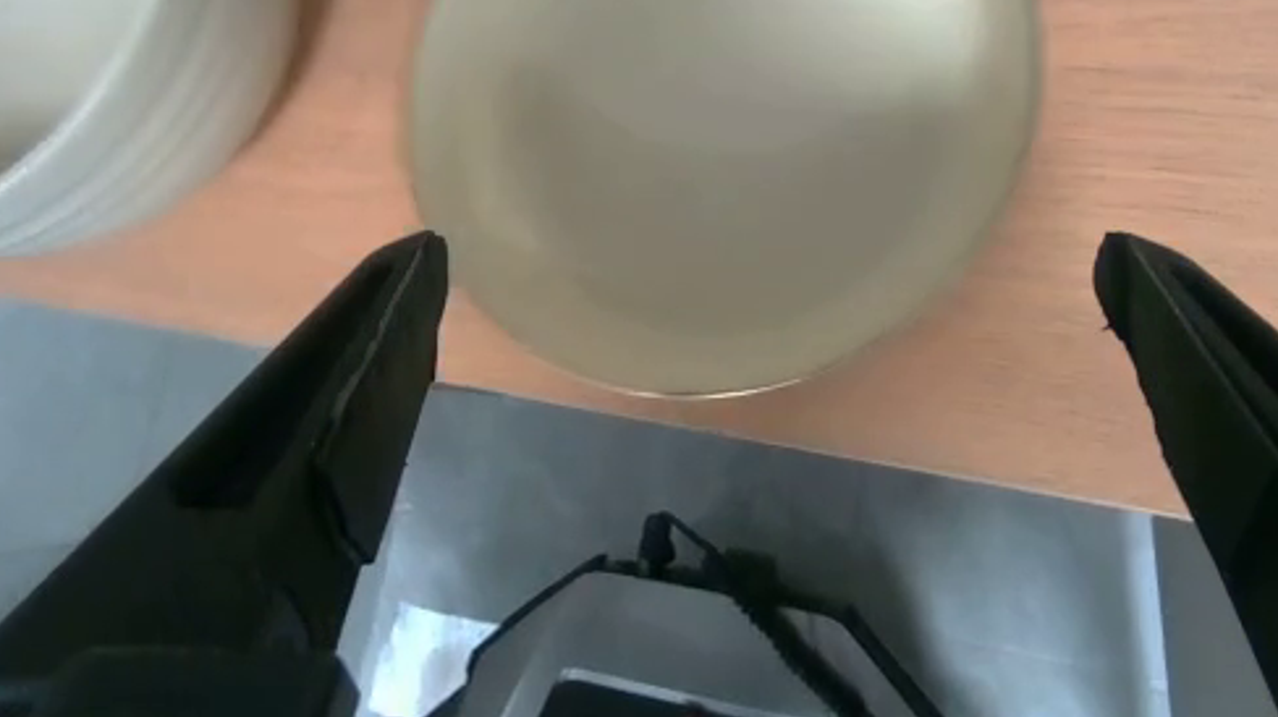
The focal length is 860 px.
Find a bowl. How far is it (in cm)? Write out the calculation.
Pixel: (726, 95)
Opposite edges: (412, 102), (1038, 102)
Span in the image = 1038 - 412 = 626 px
Actual span: about 15.4 cm
Distance from the camera = focal length * actual span / span in the image = 860 * 15.4 / 626 = 21.2 cm
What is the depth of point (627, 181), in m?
0.211
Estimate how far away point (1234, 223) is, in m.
0.179
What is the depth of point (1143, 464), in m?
0.181
